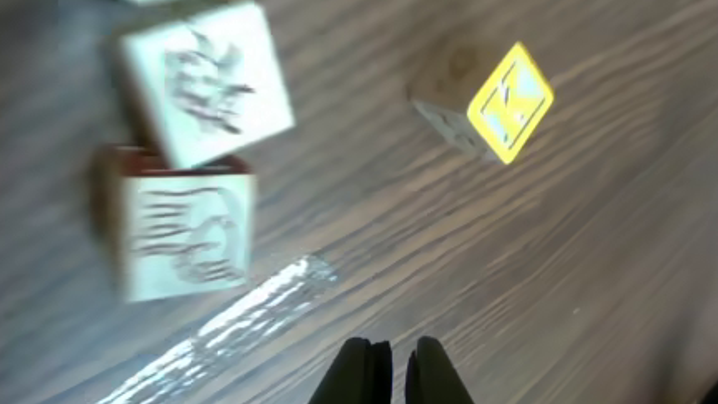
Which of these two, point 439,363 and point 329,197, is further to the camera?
point 329,197

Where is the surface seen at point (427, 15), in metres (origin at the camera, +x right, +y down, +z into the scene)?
(0.023, -0.063, 0.178)

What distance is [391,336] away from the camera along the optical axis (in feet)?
0.730

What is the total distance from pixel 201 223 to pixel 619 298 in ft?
0.907

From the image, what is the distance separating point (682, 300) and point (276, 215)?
327 mm

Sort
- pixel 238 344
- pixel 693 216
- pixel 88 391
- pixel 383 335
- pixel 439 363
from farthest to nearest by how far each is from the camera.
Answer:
pixel 693 216 > pixel 383 335 > pixel 238 344 > pixel 88 391 > pixel 439 363

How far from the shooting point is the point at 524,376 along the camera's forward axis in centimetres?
29.0

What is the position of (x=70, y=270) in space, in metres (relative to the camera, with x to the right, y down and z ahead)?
(-0.076, 0.018, 0.146)

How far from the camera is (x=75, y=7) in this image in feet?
0.412

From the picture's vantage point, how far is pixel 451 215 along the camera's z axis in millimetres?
217

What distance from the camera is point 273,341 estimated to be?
19.1 cm

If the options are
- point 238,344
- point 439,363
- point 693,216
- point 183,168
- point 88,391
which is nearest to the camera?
point 439,363

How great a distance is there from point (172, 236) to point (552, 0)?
0.169 metres

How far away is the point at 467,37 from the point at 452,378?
14.4 centimetres

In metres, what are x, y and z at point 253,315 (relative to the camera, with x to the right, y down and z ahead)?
(-0.035, 0.037, 0.182)

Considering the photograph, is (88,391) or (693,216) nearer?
(88,391)

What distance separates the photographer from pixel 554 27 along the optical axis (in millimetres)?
213

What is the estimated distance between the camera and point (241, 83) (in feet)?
0.401

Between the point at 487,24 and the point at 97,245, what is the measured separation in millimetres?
148

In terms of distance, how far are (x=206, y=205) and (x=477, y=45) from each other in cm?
11.9

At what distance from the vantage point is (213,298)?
172mm

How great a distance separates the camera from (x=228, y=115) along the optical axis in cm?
12.3

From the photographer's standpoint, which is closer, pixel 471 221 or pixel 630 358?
pixel 471 221
